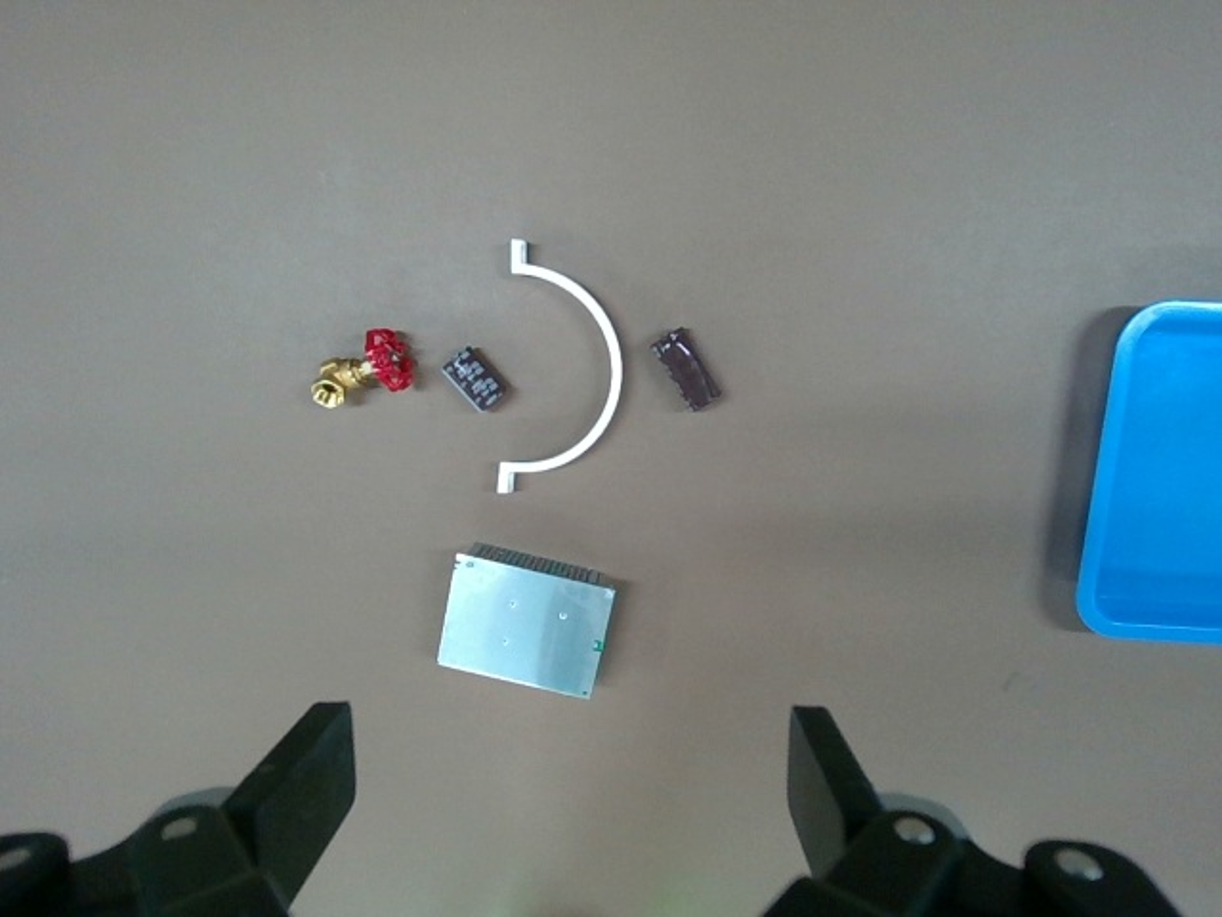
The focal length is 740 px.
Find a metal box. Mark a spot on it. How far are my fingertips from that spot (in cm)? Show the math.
Where the fingertips would meet: pixel (570, 746), depth ~ 16.4 cm
Metal box: pixel (527, 616), depth ~ 59.6 cm
Forward = object depth - fingertip depth = 59.6 - 16.4 = 43.2 cm
Right of the fingertips ~ -6.1 cm
Down from the fingertips ~ 5.8 cm
Straight-line distance = sqrt(forward**2 + right**2 + down**2) = sqrt(43.2**2 + (-6.1)**2 + 5.8**2) = 44.0 cm
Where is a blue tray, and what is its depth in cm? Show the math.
Pixel: (1152, 553)
Edges: (1149, 306), (1149, 639)
Apparent size = 639 - 306 = 333 px
True size ~ 26.1 cm
Distance from the camera = focal length * true size / apparent size = 740 * 26.1 / 333 = 58.0 cm
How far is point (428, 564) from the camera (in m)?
0.632
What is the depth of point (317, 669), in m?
0.653
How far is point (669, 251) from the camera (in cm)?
57.7
